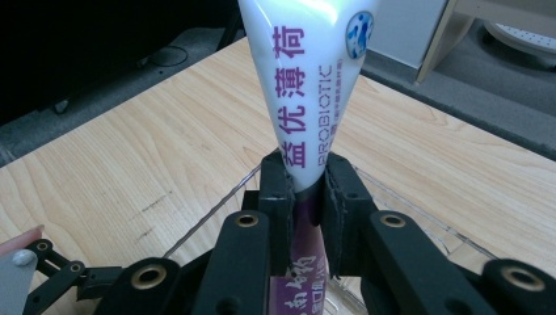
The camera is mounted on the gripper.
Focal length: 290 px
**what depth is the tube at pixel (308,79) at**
Around 2.8 inches.

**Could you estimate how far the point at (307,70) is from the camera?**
Around 2.8 inches.

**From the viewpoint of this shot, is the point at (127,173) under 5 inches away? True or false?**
False.

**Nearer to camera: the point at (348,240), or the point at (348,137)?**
The point at (348,240).

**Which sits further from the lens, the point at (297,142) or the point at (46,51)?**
The point at (46,51).

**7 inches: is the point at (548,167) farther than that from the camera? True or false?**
True.

